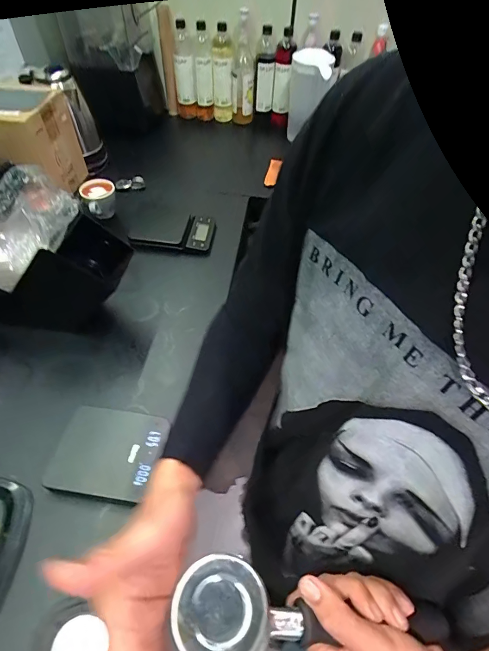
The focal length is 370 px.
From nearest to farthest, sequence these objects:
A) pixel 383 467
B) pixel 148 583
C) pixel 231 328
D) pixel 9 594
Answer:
pixel 148 583
pixel 383 467
pixel 231 328
pixel 9 594

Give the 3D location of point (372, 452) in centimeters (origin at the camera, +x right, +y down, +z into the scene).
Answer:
(9.4, 9.4, 27.2)

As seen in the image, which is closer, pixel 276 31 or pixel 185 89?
pixel 276 31

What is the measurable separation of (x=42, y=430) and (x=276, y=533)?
0.404 meters

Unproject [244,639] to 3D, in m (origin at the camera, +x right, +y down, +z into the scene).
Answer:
(0.000, 0.178, 0.208)

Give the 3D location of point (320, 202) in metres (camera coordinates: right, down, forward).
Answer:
(0.056, -0.091, 0.273)

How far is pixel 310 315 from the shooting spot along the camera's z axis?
302 mm

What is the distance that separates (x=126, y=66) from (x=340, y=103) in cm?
113.8

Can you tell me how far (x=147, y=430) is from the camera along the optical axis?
58.1cm

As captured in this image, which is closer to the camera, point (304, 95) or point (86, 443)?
point (86, 443)

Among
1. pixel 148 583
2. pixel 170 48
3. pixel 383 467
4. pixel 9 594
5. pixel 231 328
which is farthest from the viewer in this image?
pixel 170 48

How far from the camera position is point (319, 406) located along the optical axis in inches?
12.51

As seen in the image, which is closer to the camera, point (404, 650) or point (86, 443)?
point (404, 650)

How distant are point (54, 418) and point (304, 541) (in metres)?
0.449

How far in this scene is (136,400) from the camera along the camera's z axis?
0.642m

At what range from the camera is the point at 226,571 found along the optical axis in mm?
229

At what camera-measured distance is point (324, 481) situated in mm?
319

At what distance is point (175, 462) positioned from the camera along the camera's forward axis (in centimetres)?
32.0

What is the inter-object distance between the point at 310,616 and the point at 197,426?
0.182 m

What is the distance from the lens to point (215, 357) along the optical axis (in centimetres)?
41.4

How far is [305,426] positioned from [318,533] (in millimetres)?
105

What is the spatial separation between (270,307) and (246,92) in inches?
45.72

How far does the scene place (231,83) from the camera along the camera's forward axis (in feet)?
4.130
